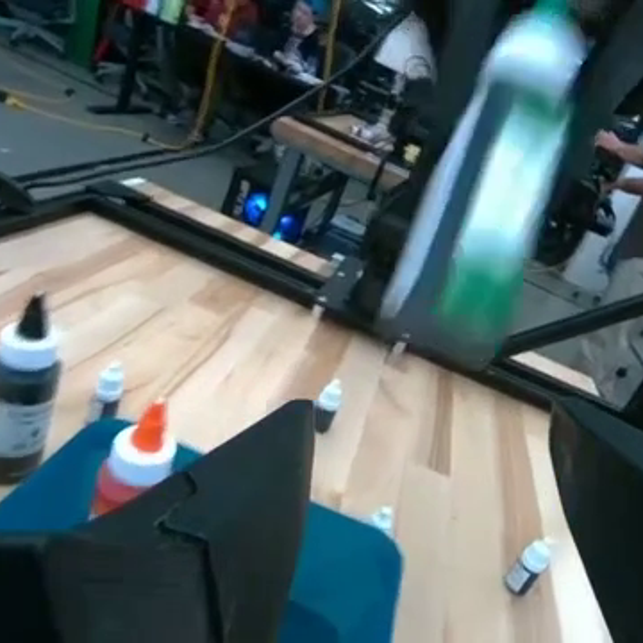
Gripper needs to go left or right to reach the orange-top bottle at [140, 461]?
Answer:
left
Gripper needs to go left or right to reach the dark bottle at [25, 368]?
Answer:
left
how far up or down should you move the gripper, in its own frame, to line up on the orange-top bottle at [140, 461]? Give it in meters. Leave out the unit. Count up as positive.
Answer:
-0.091
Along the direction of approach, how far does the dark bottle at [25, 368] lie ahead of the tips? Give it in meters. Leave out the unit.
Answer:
0.183
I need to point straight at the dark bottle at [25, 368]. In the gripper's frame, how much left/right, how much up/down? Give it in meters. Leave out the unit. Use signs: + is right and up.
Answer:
-0.201, -0.070
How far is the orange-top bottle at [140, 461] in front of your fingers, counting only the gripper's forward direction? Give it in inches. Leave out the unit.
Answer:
5.0
